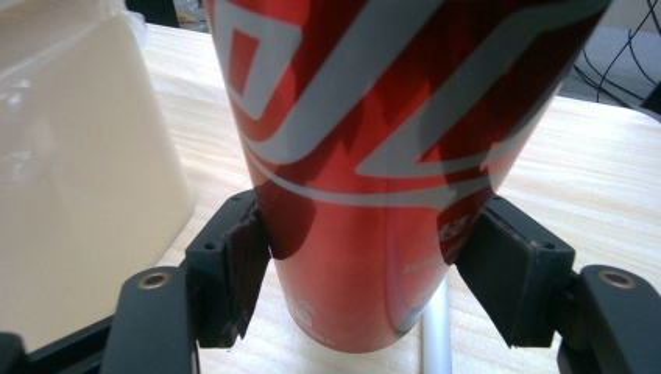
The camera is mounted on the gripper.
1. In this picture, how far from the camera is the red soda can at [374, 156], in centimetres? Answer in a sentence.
Measured from the camera, the red soda can at [374, 156] is 5.2 centimetres away.
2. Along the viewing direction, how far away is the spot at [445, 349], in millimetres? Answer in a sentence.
Measured from the camera, the spot at [445, 349] is 155 millimetres away.
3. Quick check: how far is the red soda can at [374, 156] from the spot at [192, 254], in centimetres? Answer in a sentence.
Taking depth into account, the red soda can at [374, 156] and the spot at [192, 254] are 4.2 centimetres apart.
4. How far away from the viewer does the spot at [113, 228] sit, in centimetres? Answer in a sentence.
Measured from the camera, the spot at [113, 228] is 15.2 centimetres away.
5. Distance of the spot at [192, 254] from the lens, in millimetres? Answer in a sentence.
From the viewpoint of this photo, the spot at [192, 254] is 67 millimetres away.
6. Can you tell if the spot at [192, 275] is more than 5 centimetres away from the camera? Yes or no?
yes
